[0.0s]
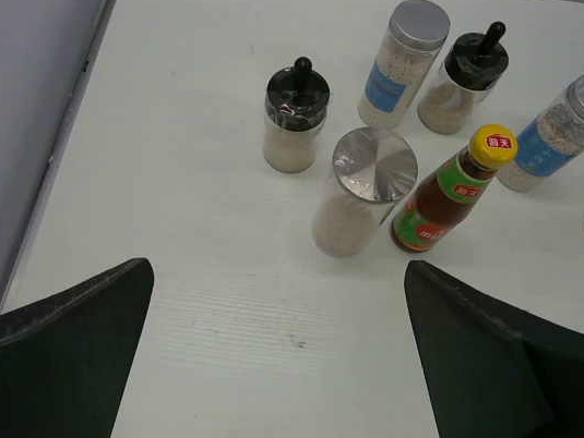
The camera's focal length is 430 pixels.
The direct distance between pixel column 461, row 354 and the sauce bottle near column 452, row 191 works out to 26.8 centimeters.
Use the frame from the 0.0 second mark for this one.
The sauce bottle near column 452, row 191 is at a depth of 34.9 centimeters.
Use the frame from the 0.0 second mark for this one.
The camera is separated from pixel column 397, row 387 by 41.1 centimeters.
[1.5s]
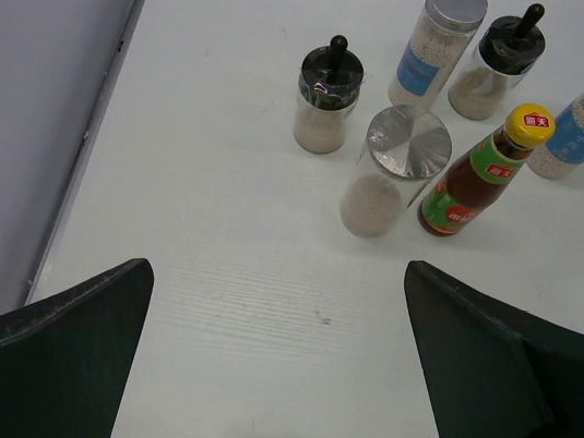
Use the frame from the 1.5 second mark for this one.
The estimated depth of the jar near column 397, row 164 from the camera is 32.4 centimeters.
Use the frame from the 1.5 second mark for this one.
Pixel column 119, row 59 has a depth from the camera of 53.9 centimeters.
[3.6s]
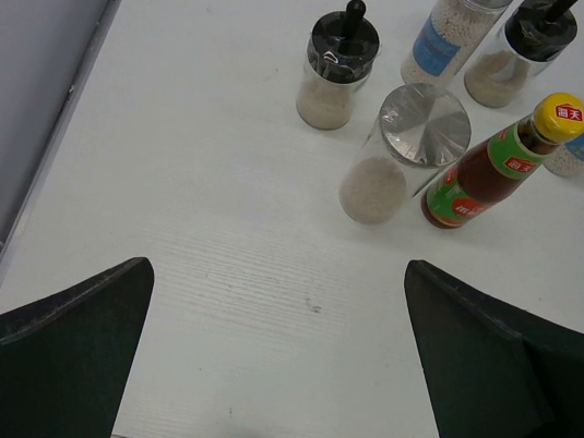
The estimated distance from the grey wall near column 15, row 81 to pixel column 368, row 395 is 45.2 centimeters.
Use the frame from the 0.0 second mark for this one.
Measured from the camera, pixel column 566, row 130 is 41.0 centimeters away.
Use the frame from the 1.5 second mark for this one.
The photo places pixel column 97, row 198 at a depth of 45.8 centimeters.
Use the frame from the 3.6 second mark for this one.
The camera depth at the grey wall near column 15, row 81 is 41.7 centimeters.
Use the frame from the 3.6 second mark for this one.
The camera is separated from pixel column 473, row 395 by 9.6 centimeters.
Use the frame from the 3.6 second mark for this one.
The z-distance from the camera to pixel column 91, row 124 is 43.4 centimeters.
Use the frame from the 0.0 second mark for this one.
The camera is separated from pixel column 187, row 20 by 56.7 centimeters.
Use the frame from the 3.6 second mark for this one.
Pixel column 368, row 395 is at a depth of 38.2 centimeters.
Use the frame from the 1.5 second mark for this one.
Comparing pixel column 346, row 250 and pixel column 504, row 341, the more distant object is pixel column 346, row 250.
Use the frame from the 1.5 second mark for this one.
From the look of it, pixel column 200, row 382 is 39.8 centimeters from the camera.
